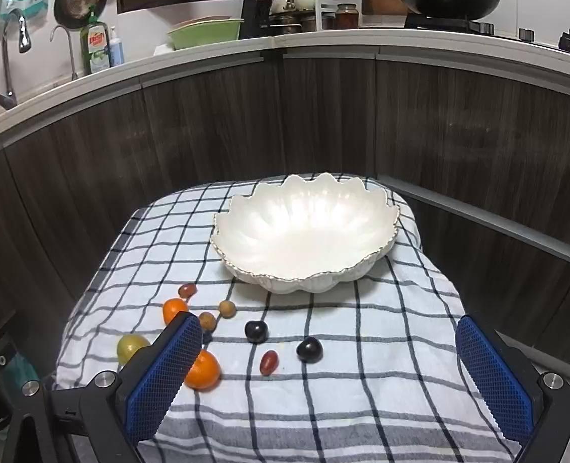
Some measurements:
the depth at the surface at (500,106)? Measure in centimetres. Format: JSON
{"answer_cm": 46.1}
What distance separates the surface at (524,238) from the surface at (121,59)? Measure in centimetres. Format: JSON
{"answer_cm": 143.2}
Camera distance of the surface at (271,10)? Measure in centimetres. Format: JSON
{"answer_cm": 118.9}
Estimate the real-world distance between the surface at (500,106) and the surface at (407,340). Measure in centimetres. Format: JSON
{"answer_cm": 48.9}
